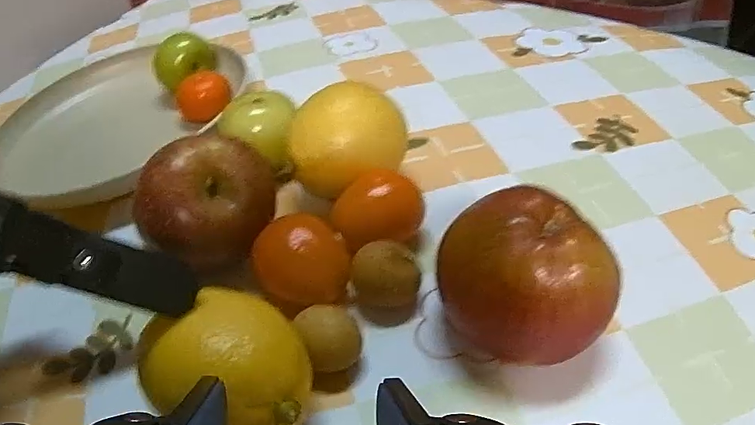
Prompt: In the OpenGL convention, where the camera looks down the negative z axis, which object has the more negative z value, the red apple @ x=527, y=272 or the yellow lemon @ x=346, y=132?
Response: the yellow lemon

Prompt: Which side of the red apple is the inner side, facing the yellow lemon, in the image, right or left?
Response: left

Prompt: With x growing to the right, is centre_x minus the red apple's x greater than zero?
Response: no

